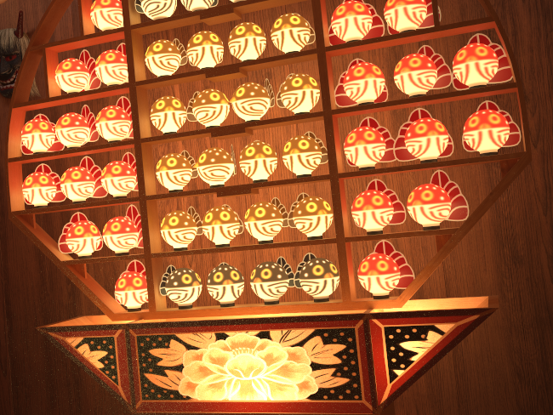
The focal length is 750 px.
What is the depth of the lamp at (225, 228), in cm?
279.1
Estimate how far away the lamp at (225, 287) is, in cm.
278.1
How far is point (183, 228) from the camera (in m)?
2.796
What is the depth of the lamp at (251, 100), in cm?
276.6
